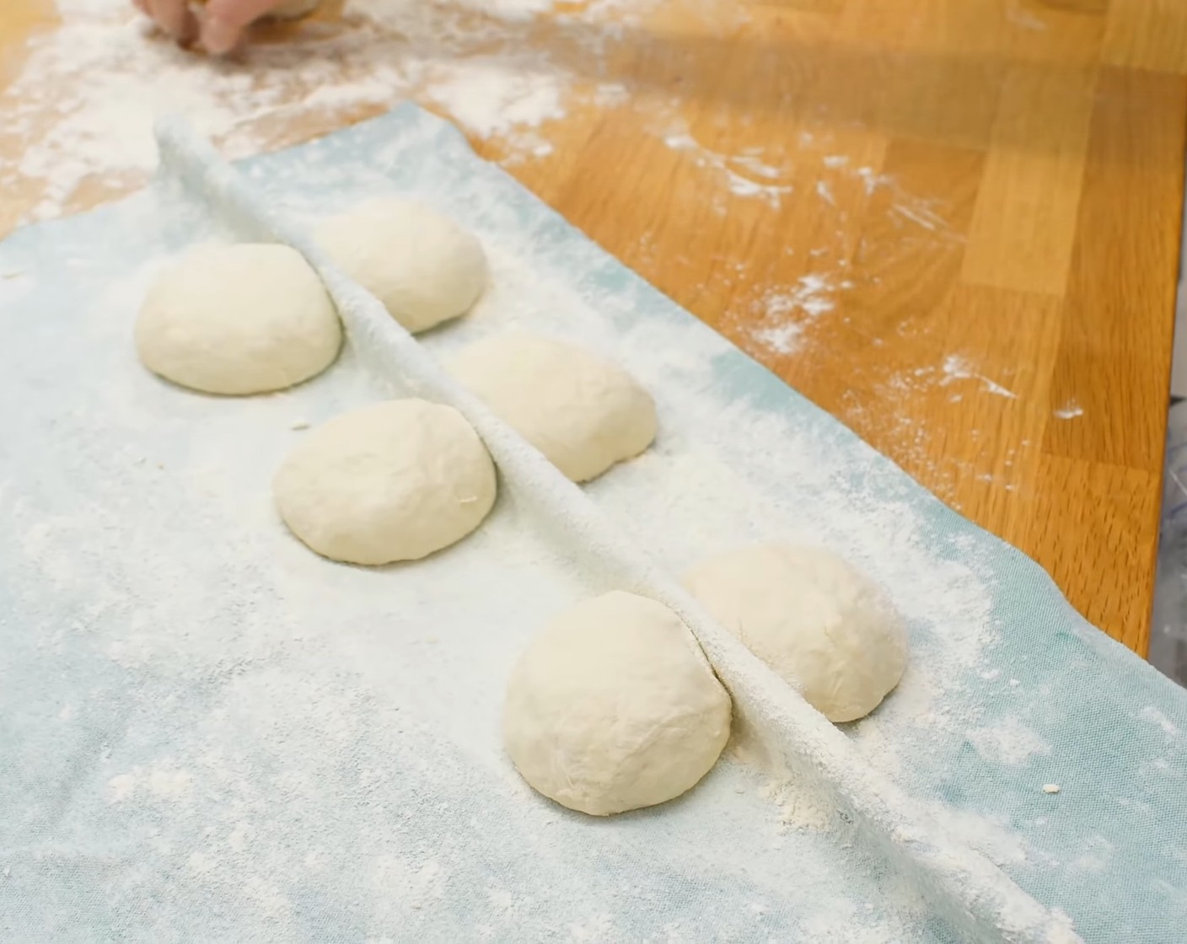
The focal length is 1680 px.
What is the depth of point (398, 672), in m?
0.806
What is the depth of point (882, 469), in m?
0.903
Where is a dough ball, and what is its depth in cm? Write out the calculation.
Position in the image: (615, 708)
Endpoints: (506, 743), (712, 674)
Size in the image = √((712 - 506)² + (743 - 674)²) = 217 px
True size ≈ 9.8 cm
Distance = focal length · true size / size in the image = 1680 · 9.8 / 217 = 75.9 cm
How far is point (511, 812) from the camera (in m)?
0.758
